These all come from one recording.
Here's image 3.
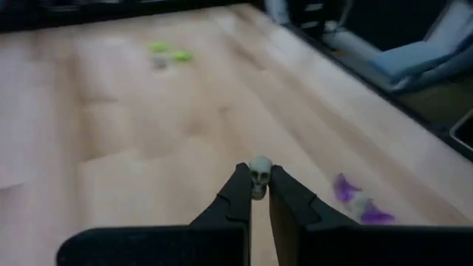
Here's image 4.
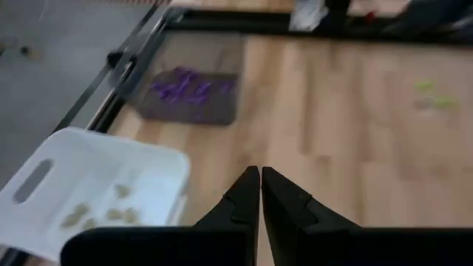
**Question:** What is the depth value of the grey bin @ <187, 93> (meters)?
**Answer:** 0.429 meters.

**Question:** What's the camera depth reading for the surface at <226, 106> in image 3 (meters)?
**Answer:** 0.253 meters.

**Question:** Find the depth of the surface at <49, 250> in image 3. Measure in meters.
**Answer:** 0.148 meters.

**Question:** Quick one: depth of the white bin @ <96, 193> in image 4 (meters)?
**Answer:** 0.330 meters.

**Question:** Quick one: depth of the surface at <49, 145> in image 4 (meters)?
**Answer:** 0.296 meters.

